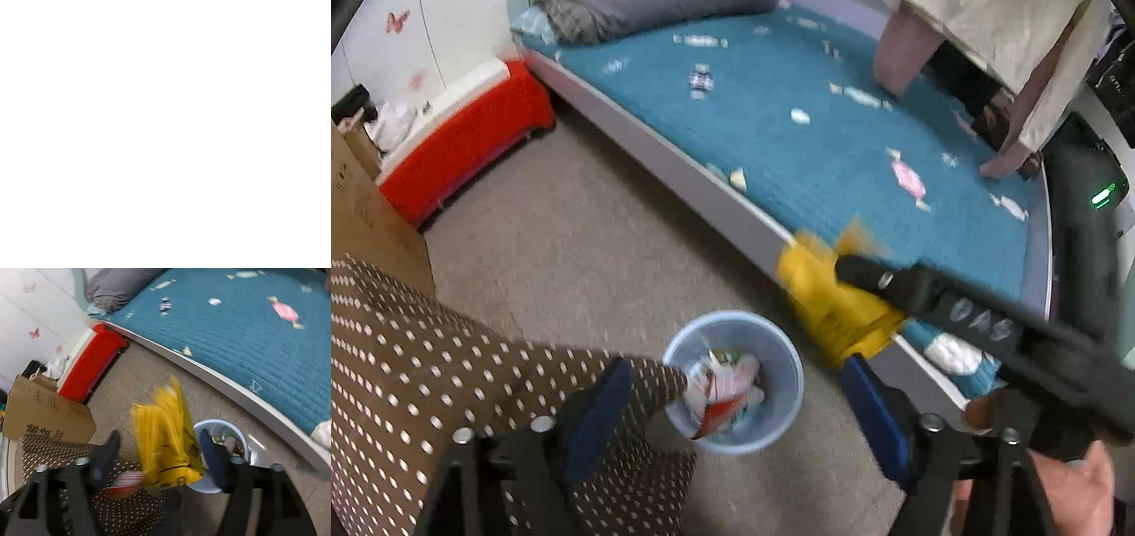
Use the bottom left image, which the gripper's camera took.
### Find the depth of the spot at (192, 490). Tell me briefly.
The spot at (192, 490) sits about 65.6 centimeters away.

### The spot at (124, 466) — depth? Tell me briefly.
Depth: 25.9 centimeters.

### Which is further into the scene, the spot at (275, 425) or the spot at (112, 418)? Tell me briefly.
The spot at (112, 418) is farther.

### State how much farther from the camera the spot at (57, 387) is than the spot at (108, 512). Tell me briefly.
Roughly 96.3 centimeters.

### Not the pixel distance, the real one: how far is the spot at (275, 425) from the spot at (112, 418)? Tell me briefly.
The distance is about 111.1 centimeters.

### what is distance of the spot at (214, 382) to the camera
Tell me briefly.
44.5 centimeters from the camera.

